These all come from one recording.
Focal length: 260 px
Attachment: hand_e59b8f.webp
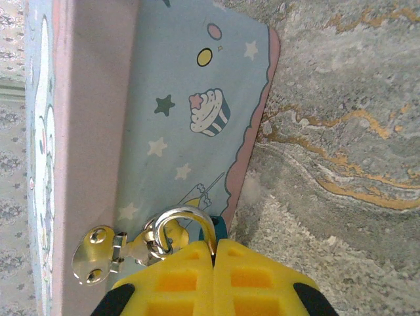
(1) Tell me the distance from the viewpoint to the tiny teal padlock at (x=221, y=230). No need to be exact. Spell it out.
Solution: ten centimetres
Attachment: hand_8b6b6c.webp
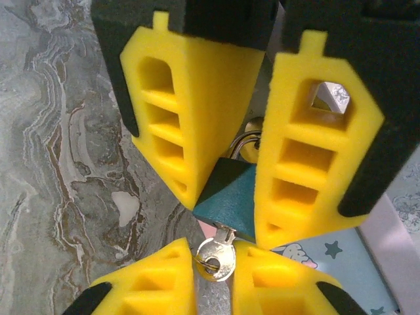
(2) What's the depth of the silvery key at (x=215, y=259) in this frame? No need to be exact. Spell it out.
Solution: nine centimetres
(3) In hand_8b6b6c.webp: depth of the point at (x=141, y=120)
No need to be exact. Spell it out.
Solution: eight centimetres
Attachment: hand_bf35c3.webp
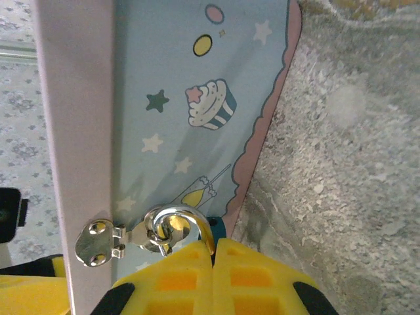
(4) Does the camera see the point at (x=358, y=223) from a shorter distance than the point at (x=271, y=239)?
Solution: yes
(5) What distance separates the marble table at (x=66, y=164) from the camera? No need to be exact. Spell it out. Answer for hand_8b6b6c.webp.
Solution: fourteen centimetres
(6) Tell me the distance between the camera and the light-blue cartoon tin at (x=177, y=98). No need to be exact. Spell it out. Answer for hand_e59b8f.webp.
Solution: eight centimetres
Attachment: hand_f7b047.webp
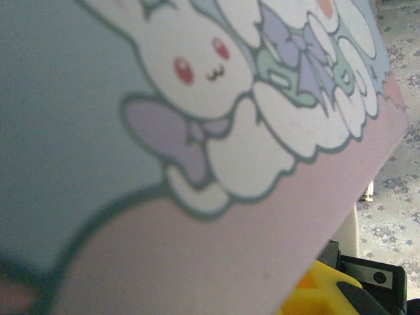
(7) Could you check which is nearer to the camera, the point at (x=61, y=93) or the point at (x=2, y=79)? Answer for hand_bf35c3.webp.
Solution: the point at (x=61, y=93)
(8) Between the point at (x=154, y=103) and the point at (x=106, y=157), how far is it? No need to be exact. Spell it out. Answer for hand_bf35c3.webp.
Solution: two centimetres
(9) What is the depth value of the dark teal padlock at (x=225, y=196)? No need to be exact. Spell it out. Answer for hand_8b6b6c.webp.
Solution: nine centimetres
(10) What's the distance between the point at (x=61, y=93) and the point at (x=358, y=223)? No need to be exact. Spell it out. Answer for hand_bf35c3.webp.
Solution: eight centimetres
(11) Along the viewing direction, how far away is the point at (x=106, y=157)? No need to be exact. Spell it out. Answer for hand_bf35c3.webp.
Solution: seven centimetres
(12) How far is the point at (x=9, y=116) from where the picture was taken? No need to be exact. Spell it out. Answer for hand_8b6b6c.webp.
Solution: thirteen centimetres
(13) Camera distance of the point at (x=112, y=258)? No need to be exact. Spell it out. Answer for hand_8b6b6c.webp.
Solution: fourteen centimetres
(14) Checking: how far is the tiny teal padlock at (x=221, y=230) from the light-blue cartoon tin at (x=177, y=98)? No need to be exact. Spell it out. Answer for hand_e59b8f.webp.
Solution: five centimetres
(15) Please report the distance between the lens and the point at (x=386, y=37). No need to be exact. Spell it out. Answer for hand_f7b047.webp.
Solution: fifty-five centimetres
